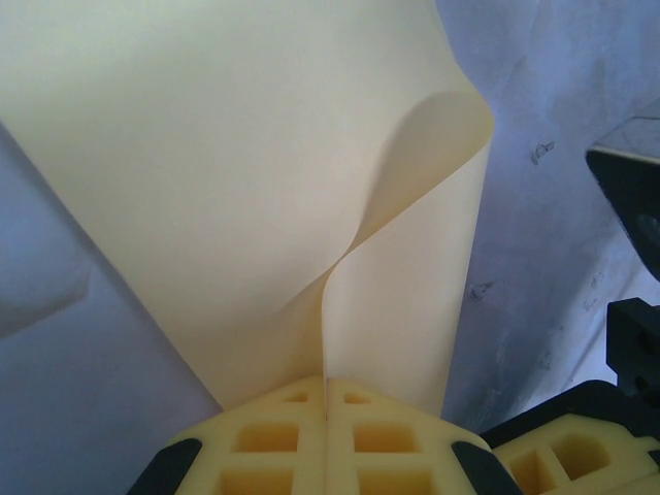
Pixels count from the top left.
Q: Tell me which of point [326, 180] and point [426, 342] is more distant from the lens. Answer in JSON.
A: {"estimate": "point [426, 342]"}
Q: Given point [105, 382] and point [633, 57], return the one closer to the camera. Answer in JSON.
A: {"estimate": "point [105, 382]"}
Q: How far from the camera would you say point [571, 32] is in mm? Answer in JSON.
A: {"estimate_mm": 138}
